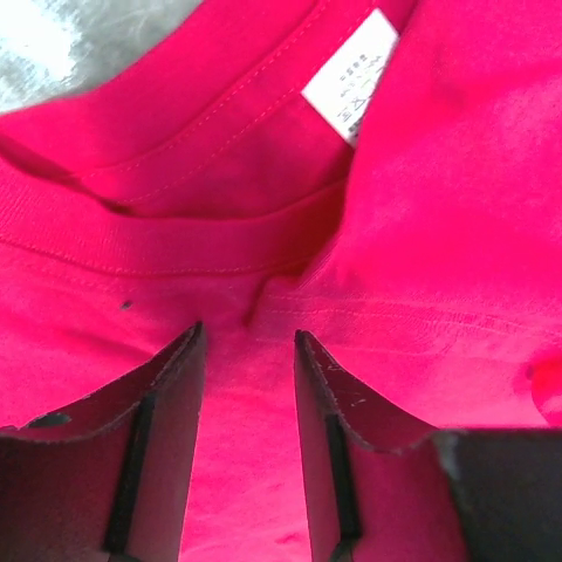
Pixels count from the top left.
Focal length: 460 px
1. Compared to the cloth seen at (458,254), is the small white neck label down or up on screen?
Up.
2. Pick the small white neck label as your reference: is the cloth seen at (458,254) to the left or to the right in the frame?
Right.
